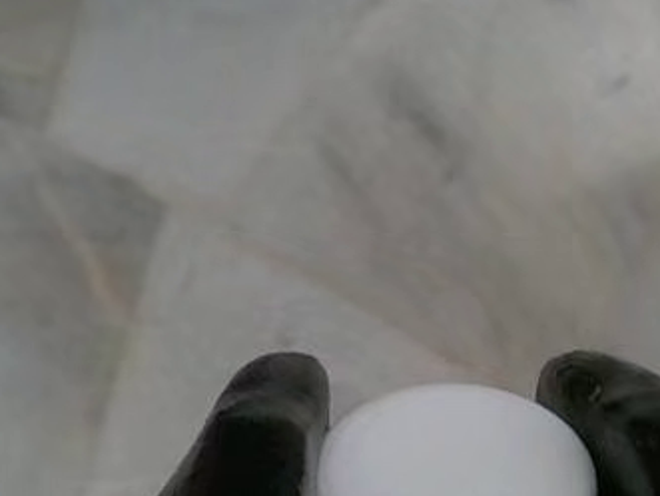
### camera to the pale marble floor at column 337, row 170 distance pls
713 mm

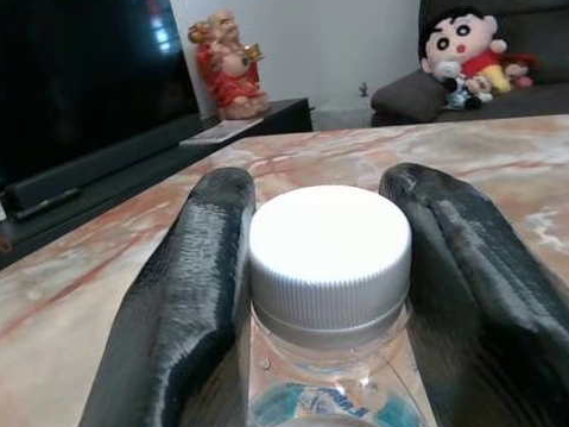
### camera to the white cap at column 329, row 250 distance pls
74 mm

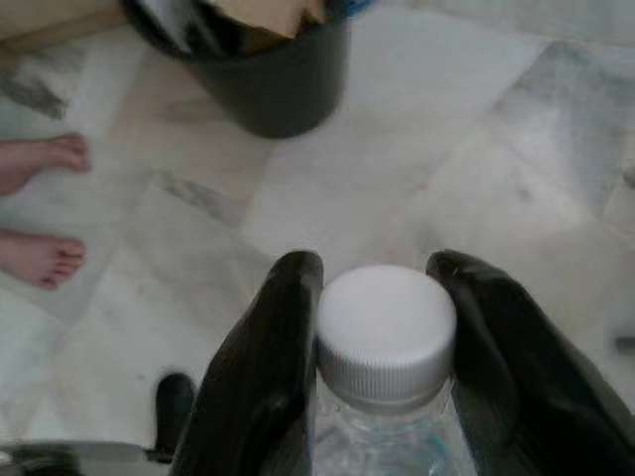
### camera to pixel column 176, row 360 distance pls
687 mm

